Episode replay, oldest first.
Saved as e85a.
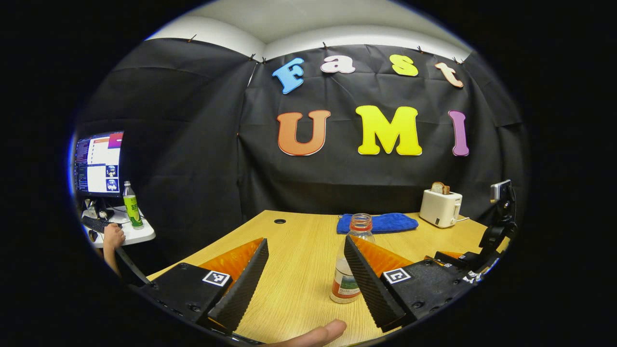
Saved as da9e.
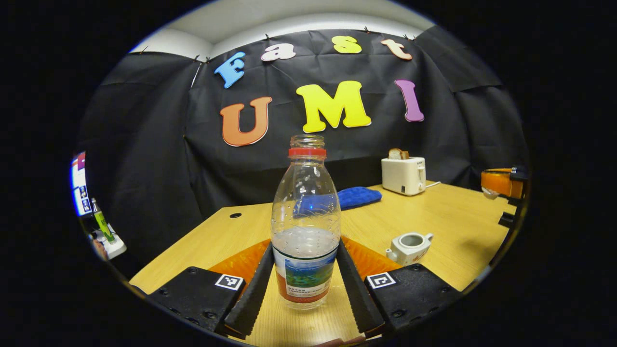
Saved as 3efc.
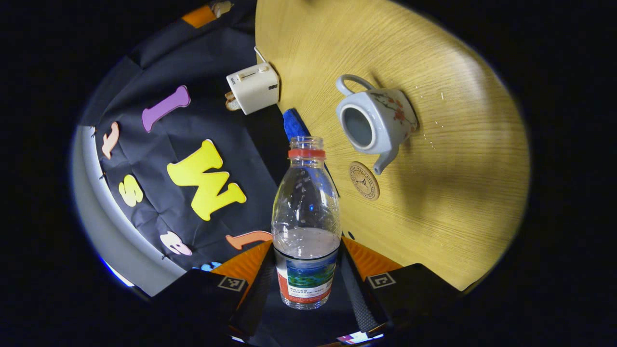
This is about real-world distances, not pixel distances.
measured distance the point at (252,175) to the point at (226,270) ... 58 cm
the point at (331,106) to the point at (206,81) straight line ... 66 cm
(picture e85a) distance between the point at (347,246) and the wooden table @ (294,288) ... 21 cm
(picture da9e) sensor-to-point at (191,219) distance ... 62 cm
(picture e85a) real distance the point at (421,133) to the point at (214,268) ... 88 cm
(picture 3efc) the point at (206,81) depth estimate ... 47 cm
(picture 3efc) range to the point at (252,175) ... 62 cm
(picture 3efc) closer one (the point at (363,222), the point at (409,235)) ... the point at (409,235)
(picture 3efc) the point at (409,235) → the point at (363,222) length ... 23 cm
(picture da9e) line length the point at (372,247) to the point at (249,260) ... 26 cm
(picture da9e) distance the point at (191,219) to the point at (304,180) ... 83 cm
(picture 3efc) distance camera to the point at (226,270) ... 7 cm
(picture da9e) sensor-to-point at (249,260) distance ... 10 cm
